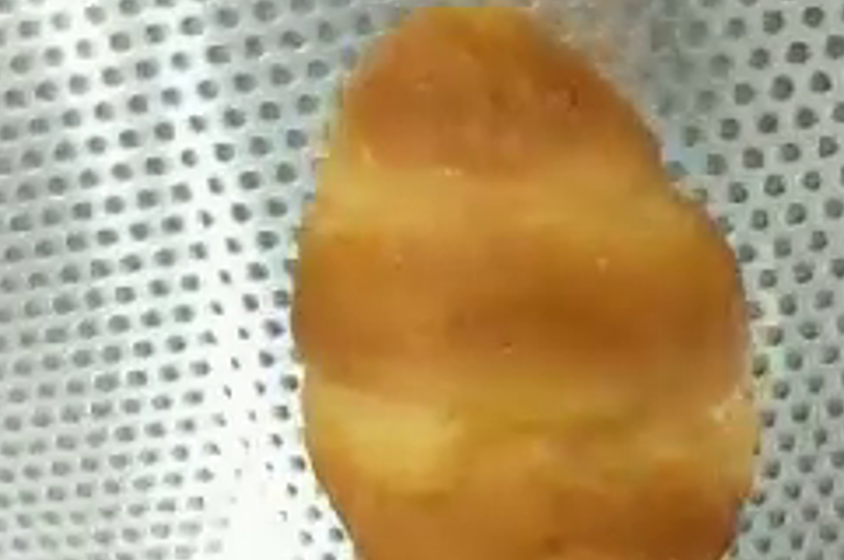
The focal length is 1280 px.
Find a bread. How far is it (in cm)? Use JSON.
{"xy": [520, 327], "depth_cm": 11.0}
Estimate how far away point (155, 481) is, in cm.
30.0
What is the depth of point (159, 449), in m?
0.30
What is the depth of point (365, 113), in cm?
11.9
